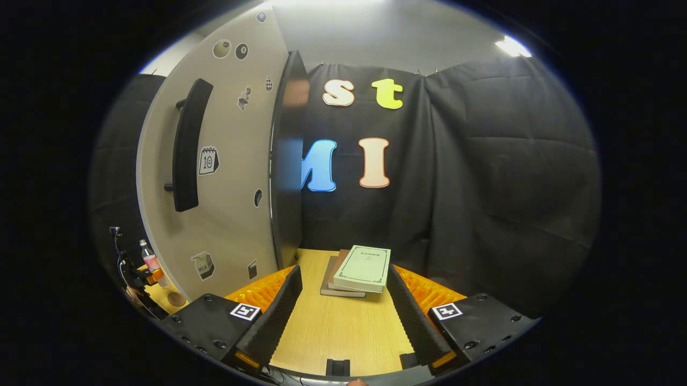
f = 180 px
Could you estimate how far the spot at pixel (382, 115) is from the camera? Report lengths in millimeters. Use a full sentence. The camera sees the spot at pixel (382, 115) at a depth of 787 millimeters.
Tell me if the spot at pixel (393, 254) is farther away than the spot at pixel (444, 171). Yes or no? yes
camera to the spot at pixel (351, 108) distance pls
Report lengths in millimeters. Use a full sentence. From the viewpoint of this photo, the spot at pixel (351, 108) is 776 millimeters away.
Guess how far the spot at pixel (335, 184) is from the lens. Report lengths in millimeters. Use a full sentence. The spot at pixel (335, 184) appears at a camera distance of 796 millimeters.
What's the range from the camera to the spot at pixel (431, 83)? Report lengths in millimeters. Tell me briefly. The depth of the spot at pixel (431, 83) is 719 millimeters.
i need the depth for the spot at pixel (343, 210)
Report lengths in millimeters. Use a full sentence. Along the camera's viewing axis, the spot at pixel (343, 210) is 811 millimeters out.
What is the true 3D distance from the spot at pixel (343, 210) to the spot at pixel (444, 171)? Report lengths in millimeters. Use a full sentence. Measured in 3D, the distance from the spot at pixel (343, 210) to the spot at pixel (444, 171) is 526 millimeters.
Not the pixel distance, the real one: how far is the spot at pixel (382, 115) from the spot at pixel (393, 254)? Report lengths in millimeters. Use a full sentence. The segment joining the spot at pixel (382, 115) and the spot at pixel (393, 254) has a length of 827 millimeters.
